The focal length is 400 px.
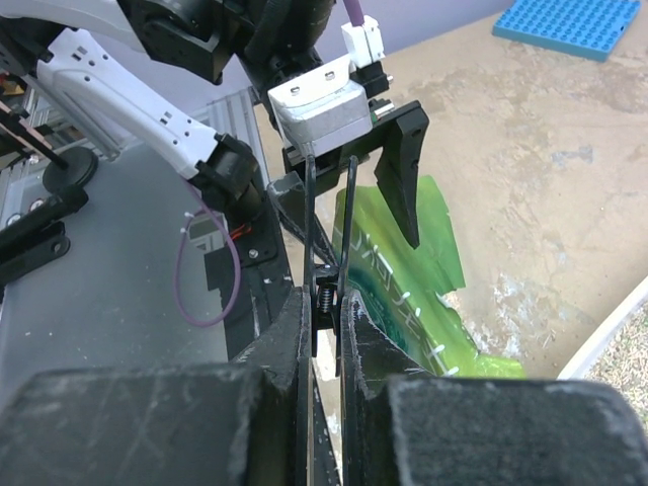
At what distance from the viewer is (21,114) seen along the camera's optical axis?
0.68m

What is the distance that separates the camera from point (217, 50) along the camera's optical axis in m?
0.28

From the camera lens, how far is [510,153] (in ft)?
1.93

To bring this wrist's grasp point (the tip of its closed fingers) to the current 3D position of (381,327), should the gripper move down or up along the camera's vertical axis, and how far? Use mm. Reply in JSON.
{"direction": "down", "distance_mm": 61}

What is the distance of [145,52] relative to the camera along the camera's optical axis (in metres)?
0.32

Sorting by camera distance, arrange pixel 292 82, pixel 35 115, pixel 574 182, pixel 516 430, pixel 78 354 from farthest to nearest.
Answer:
pixel 35 115 → pixel 78 354 → pixel 574 182 → pixel 292 82 → pixel 516 430

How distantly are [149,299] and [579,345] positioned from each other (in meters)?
0.59

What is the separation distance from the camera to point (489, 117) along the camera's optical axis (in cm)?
62.8

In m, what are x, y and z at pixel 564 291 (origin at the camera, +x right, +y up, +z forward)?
(0.284, -0.051, 0.482)

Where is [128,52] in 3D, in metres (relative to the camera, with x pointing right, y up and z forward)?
(-0.349, 0.337, 0.674)

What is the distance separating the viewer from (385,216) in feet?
1.21

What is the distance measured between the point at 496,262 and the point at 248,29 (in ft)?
1.33

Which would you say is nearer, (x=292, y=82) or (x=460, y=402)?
(x=460, y=402)

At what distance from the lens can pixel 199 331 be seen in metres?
0.56

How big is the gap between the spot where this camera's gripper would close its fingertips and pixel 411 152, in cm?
16.9

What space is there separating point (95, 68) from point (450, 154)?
1.580ft

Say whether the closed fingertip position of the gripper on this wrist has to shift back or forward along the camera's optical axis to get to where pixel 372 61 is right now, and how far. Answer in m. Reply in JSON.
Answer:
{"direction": "forward", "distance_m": 0.047}

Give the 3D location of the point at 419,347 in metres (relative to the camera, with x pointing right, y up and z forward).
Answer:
(0.072, -0.081, 0.326)

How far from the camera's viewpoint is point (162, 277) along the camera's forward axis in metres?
0.62

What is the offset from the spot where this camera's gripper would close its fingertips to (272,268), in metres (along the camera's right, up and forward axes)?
(-0.086, -0.011, 0.439)

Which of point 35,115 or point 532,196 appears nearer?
point 532,196

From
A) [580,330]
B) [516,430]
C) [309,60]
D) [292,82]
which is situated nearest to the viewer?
[516,430]

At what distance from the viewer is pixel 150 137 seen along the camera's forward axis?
0.48m

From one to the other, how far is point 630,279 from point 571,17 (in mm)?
467

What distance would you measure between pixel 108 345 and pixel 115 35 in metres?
0.44

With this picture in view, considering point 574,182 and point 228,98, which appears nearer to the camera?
point 574,182

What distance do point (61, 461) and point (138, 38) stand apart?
356 mm
